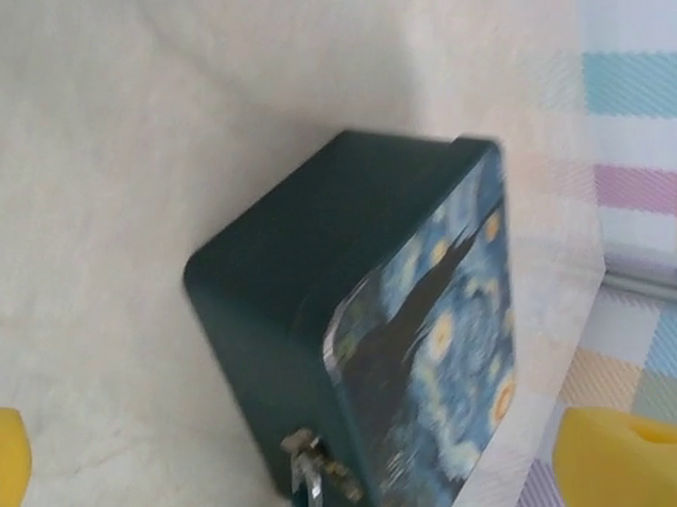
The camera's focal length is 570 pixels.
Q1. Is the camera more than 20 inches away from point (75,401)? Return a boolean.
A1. False

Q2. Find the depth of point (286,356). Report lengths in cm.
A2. Approx. 19.1 centimetres.

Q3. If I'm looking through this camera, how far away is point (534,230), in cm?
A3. Approx. 55.6 centimetres.

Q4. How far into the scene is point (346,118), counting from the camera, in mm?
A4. Approx. 280 millimetres.

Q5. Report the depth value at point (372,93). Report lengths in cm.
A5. Approx. 29.2 centimetres.

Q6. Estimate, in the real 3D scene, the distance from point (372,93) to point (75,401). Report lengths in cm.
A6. Approx. 19.9 centimetres.

